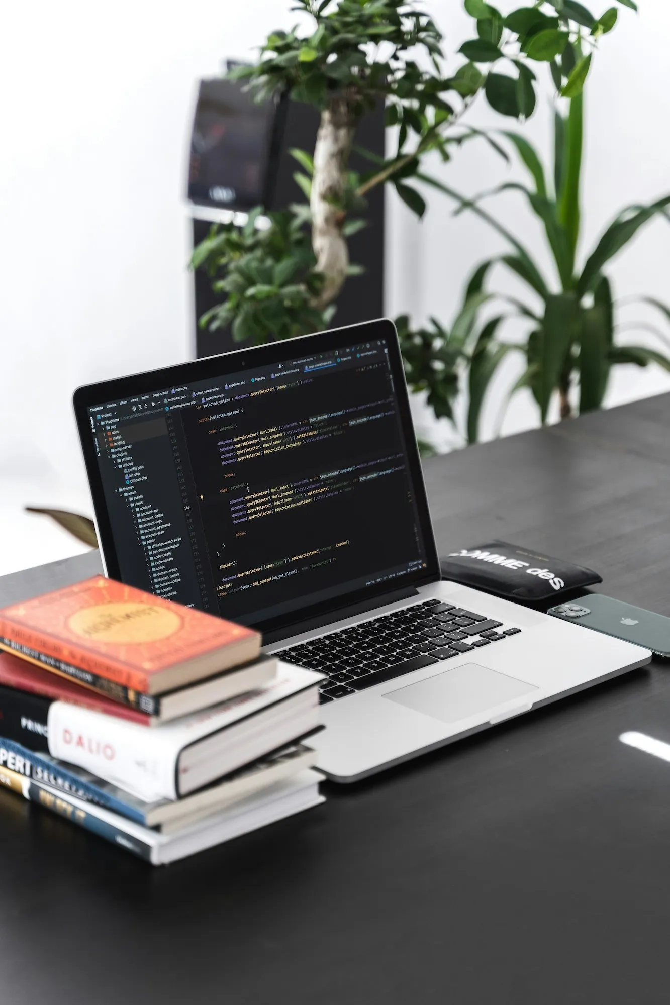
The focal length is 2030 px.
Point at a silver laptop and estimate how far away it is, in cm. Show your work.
Position in the image: (320, 540)
Opposite edges: (115, 380), (529, 709)
Size in the image = sqrt((529 - 115)**2 + (709 - 380)**2) = 529 px
Real size ~ 41.6 cm
Distance = focal length * real size / size in the image = 2030 * 41.6 / 529 = 159.6 cm
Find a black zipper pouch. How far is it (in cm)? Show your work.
Position in the image: (516, 573)
Opposite edges: (440, 563), (600, 581)
Size in the image = sqrt((600 - 440)**2 + (581 - 563)**2) = 161 px
Real size ~ 13.8 cm
Distance = focal length * real size / size in the image = 2030 * 13.8 / 161 = 174.0 cm
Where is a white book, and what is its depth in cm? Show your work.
Position in the image: (188, 835)
Opposite edges: (25, 796), (321, 802)
Size in the image = sqrt((321 - 25)**2 + (802 - 796)**2) = 296 px
Real size ~ 19.9 cm
Distance = focal length * real size / size in the image = 2030 * 19.9 / 296 = 136.5 cm
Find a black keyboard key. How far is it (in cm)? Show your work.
Position in the image: (393, 671)
Opposite edges: (352, 686), (436, 659)
Size in the image = sqrt((436 - 352)**2 + (686 - 659)**2) = 88 px
Real size ~ 6.7 cm
Distance = focal length * real size / size in the image = 2030 * 6.7 / 88 = 154.6 cm
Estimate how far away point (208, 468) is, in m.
1.574
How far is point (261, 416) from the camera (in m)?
1.609
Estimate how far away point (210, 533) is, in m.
1.573
